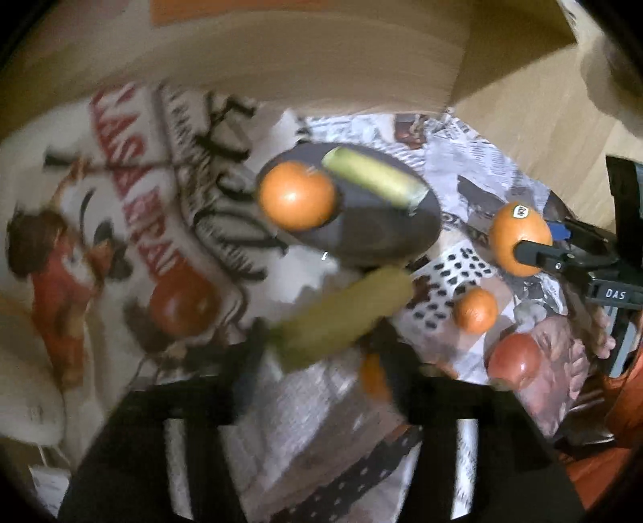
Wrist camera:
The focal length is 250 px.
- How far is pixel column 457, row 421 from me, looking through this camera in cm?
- 5.1 cm.
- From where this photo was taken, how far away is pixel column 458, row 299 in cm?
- 19.5 cm.
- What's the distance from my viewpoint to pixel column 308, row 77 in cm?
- 26.9 cm.
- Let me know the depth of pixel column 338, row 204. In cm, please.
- 24.6 cm.
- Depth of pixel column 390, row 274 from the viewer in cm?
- 17.2 cm.
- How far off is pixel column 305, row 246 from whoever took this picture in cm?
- 18.7 cm.
